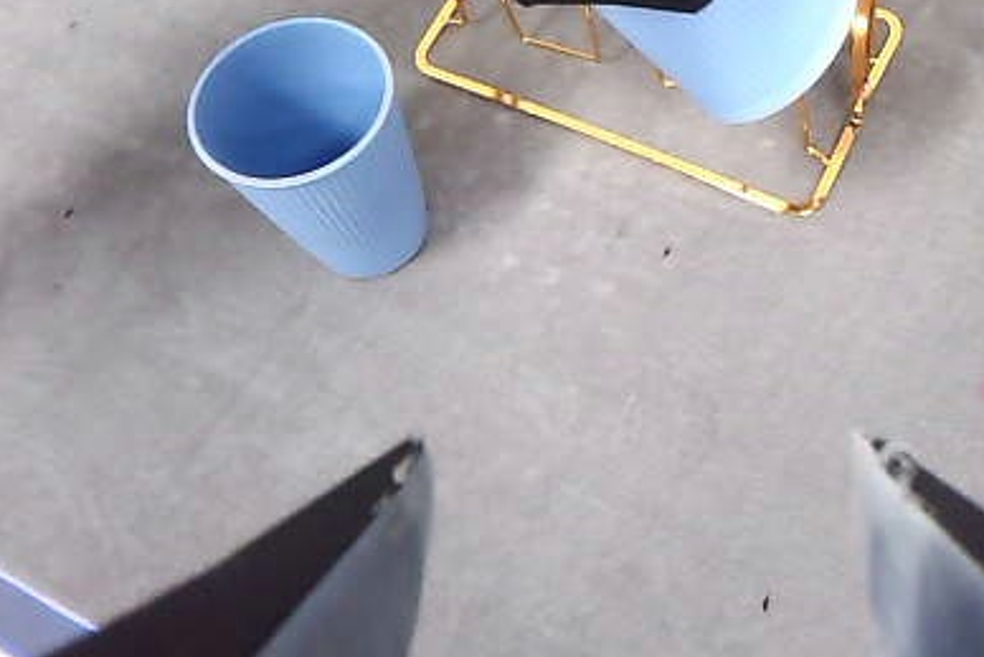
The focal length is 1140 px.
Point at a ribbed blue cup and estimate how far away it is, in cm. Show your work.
Pixel: (295, 123)
Opposite edges: (229, 49), (424, 219)
Apparent span = sqrt((424 - 229)^2 + (219 - 49)^2) = 259 px
Actual span: about 11.0 cm
Distance = focal length * actual span / apparent span = 1140 * 11.0 / 259 = 48.4 cm
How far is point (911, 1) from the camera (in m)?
0.594
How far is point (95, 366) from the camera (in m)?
0.531
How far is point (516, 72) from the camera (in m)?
0.593
